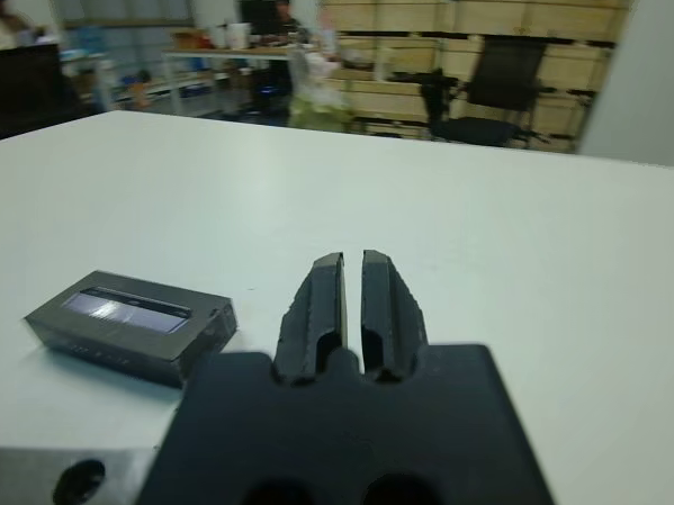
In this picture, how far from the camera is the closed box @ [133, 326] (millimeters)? ~194mm
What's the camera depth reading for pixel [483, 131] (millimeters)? ~1843mm
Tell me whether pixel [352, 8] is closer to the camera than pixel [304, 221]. No
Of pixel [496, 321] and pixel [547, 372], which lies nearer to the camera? Pixel [547, 372]
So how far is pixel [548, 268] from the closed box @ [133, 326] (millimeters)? ~312mm
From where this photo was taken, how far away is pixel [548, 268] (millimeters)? ~279mm
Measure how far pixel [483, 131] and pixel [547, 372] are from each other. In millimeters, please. ~1934mm
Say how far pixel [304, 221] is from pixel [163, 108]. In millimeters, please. ~3888mm
